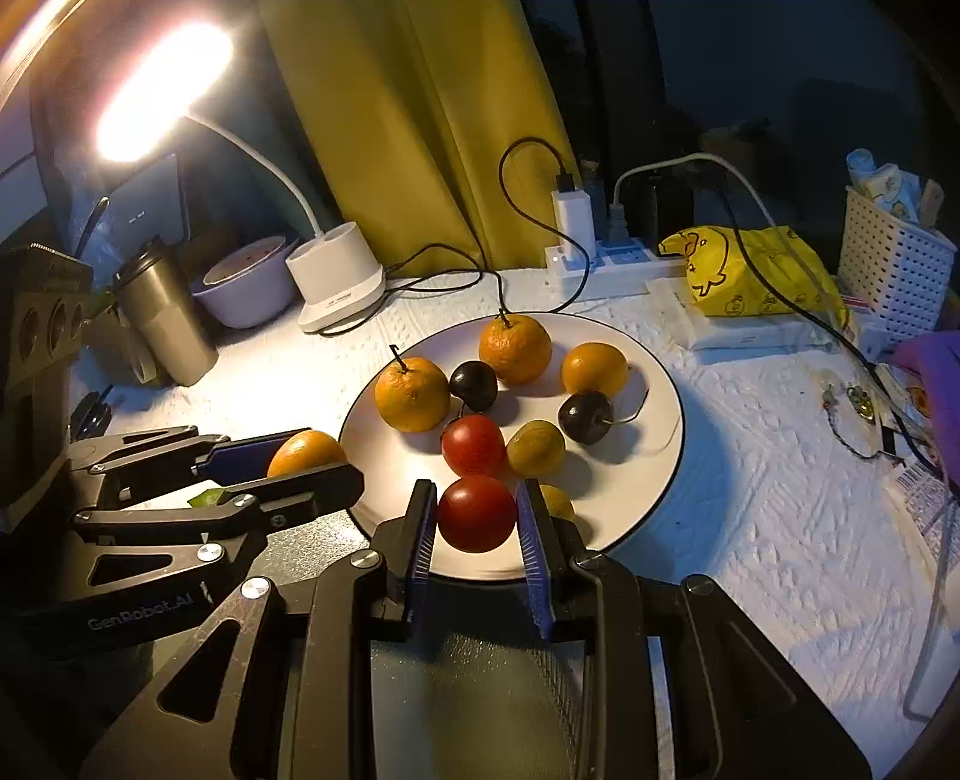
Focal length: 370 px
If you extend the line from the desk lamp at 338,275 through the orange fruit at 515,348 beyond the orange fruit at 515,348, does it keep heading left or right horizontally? right
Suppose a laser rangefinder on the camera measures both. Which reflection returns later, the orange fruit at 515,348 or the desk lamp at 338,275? the desk lamp
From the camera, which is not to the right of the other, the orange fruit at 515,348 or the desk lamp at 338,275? the desk lamp
